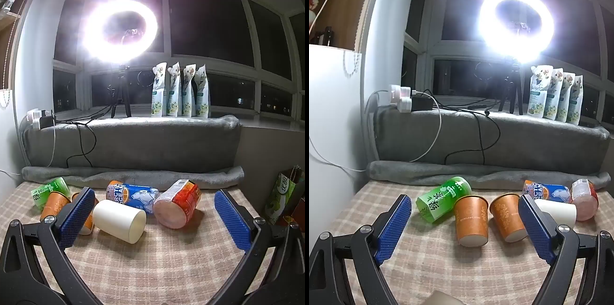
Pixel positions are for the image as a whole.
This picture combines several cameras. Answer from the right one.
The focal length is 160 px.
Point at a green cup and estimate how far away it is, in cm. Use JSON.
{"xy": [442, 200], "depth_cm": 30.3}
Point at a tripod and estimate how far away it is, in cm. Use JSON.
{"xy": [513, 84], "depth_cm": 44.8}
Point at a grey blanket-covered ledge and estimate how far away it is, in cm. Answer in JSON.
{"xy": [494, 136], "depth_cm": 42.8}
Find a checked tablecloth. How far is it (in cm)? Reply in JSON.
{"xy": [468, 271], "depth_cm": 20.5}
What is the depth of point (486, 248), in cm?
25.4
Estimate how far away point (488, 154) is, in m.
0.448
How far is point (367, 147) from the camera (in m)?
0.457
